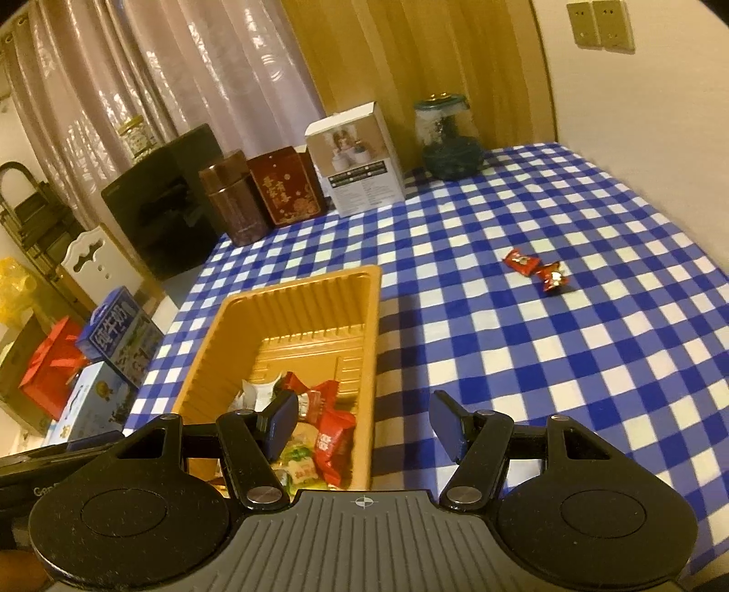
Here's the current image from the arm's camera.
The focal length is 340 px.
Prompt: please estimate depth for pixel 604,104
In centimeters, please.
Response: 40.4 cm

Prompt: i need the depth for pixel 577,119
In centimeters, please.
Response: 51.6 cm

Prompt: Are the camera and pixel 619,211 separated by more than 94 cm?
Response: no

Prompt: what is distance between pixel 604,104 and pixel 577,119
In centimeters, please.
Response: 11.7 cm

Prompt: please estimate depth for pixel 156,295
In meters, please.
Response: 1.517 m

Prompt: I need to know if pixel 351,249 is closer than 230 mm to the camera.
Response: no

